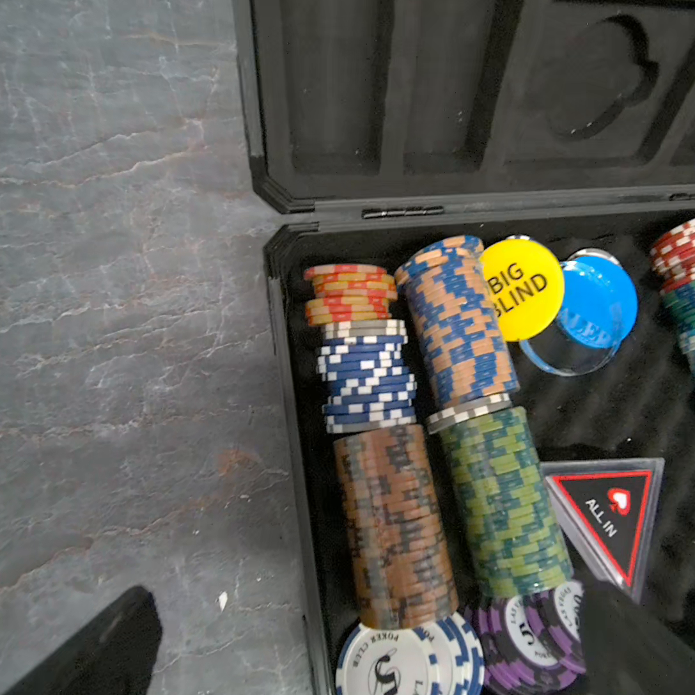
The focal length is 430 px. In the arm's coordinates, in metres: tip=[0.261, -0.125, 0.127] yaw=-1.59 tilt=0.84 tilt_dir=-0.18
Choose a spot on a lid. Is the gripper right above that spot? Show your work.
Lid: pixel (406, 96)
Where the gripper would land: (329, 576)
Offset right in the picture: about 0.022 m
Offset up in the picture: about 0.176 m
Picture right, in the arm's axes = (cos(yaw), sin(yaw)) = (cos(-1.59), sin(-1.59)) = (-0.019, -1.000)
Picture up, in the arm's axes = (-sin(yaw), cos(yaw)) = (1.000, -0.019)
Move = offset right * picture right + offset up * picture up = 0.022 * (-0.019, -1.000) + 0.176 * (1.000, -0.019) = (0.176, -0.025) m
New position = tip + move = (0.261, -0.125) + (0.176, -0.025) = (0.437, -0.150) m
Distance to move = sqrt(0.176^2 + (-0.025)^2) = 0.178 m
Lined up (within 0.02 m)? 0.178 >= 0.02, so no
